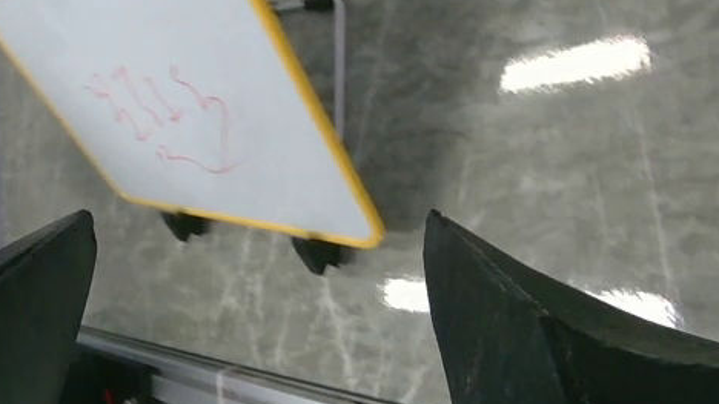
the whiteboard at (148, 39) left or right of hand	Left.
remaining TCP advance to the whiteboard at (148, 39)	0.185 metres.
